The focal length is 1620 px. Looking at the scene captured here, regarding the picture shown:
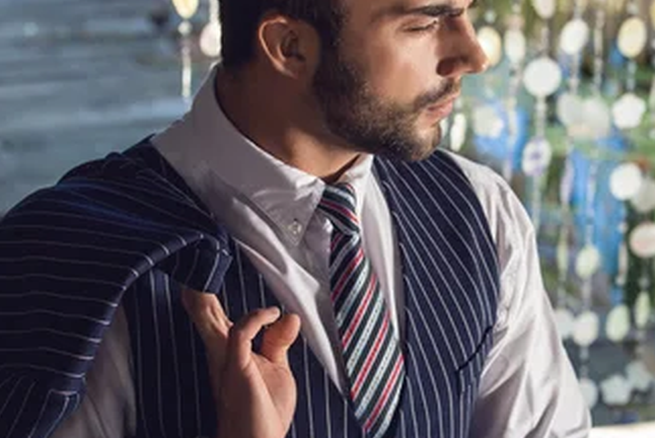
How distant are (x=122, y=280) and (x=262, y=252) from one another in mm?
158

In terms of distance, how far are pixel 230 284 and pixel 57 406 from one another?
0.19 metres

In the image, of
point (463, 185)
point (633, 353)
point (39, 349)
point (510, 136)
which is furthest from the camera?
point (633, 353)

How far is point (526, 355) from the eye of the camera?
1580 mm

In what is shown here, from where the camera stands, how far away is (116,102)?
207 inches

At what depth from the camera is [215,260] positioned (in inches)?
53.7

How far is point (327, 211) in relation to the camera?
4.73 feet

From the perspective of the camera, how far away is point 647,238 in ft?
9.57

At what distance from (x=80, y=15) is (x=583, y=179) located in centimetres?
244

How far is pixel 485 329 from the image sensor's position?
5.03 feet

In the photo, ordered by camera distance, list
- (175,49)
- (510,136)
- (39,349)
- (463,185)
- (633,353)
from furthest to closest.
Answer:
(175,49)
(633,353)
(510,136)
(463,185)
(39,349)

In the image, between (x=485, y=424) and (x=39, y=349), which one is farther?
(x=485, y=424)

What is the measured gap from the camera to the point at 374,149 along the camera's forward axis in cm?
139

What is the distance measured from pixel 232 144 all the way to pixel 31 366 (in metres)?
0.27

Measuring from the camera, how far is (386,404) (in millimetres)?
1417

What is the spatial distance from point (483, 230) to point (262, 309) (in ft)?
1.13

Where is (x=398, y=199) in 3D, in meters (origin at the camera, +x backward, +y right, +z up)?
(-1.54, 0.07, 0.02)

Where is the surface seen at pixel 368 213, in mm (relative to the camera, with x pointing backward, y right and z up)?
(-1524, 38, 5)

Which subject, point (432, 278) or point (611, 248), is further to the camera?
point (611, 248)

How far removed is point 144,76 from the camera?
17.8 ft

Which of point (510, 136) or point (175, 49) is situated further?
point (175, 49)

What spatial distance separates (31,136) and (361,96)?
12.5 feet

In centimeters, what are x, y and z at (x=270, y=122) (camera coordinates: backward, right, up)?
(-144, -5, 8)
